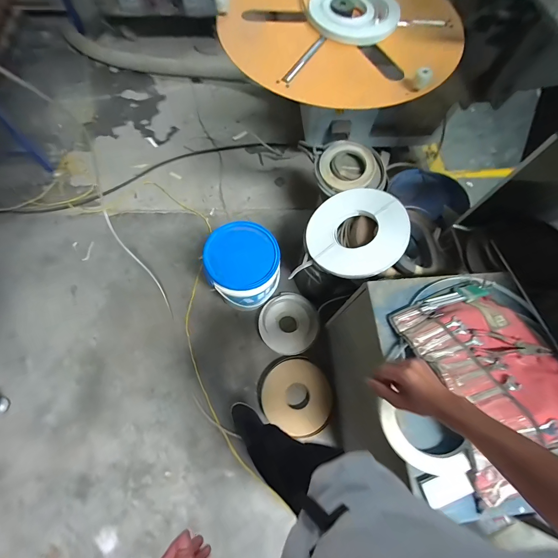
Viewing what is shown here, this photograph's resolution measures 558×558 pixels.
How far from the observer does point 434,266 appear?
104.7cm

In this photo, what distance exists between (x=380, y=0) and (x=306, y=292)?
1.054 meters

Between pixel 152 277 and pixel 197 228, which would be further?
pixel 197 228

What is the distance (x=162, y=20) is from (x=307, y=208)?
69.32 inches

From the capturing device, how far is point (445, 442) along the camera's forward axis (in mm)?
651

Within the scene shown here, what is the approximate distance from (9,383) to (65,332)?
0.315 meters

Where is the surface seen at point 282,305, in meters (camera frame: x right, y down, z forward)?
(0.017, 0.132, 1.391)

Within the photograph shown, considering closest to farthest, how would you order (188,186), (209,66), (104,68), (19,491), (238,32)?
(238,32)
(19,491)
(188,186)
(104,68)
(209,66)

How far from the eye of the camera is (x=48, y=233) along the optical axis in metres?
1.480

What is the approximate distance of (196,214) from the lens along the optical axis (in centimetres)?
157.6

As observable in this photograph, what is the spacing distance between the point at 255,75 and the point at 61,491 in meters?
1.630

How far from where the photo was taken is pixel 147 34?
79.59 inches

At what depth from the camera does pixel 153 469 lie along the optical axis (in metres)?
1.158

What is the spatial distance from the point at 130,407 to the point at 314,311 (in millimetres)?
927

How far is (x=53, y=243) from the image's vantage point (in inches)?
57.71

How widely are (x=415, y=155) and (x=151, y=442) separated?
2095 millimetres

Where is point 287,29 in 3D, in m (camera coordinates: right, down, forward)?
(0.026, -0.724, 0.817)

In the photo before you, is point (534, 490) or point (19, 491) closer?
point (534, 490)

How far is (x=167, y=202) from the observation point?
163.8 cm

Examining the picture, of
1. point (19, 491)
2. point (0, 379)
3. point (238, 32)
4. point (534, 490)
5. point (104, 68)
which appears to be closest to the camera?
point (534, 490)

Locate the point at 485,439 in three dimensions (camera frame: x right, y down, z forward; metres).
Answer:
(0.296, 0.230, 0.403)

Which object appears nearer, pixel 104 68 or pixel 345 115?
pixel 345 115

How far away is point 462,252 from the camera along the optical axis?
1.062 m
